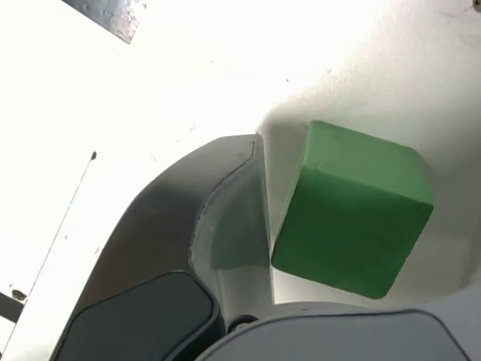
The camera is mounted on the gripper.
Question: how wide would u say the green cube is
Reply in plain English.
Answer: 3.9 centimetres

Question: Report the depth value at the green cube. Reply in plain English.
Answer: I'd say 12.0 centimetres.

